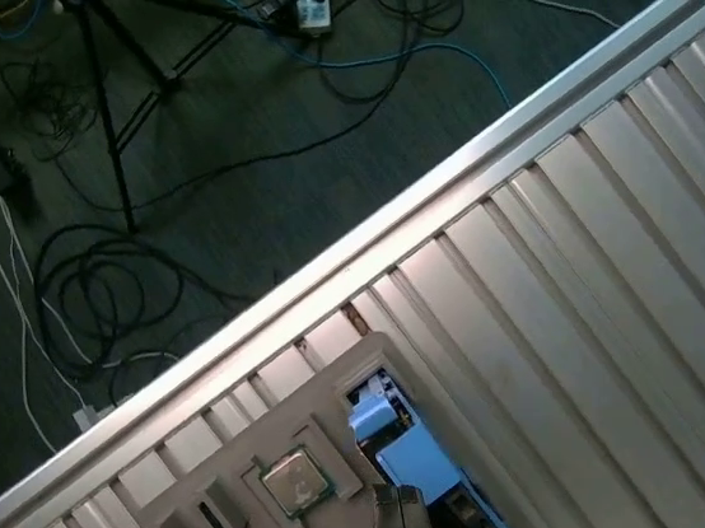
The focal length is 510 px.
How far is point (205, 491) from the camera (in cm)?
31.4
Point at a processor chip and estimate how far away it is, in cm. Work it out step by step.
Position in the image: (295, 480)
Endpoints: (280, 461), (312, 504)
Apparent size = √((312 - 280)² + (504 - 461)²) = 54 px
Physical size ≈ 3.5 cm
Distance from the camera = focal length · physical size / apparent size = 510 · 3.5 / 54 = 33.1 cm
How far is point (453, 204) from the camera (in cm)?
34.5
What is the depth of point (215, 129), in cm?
118.2
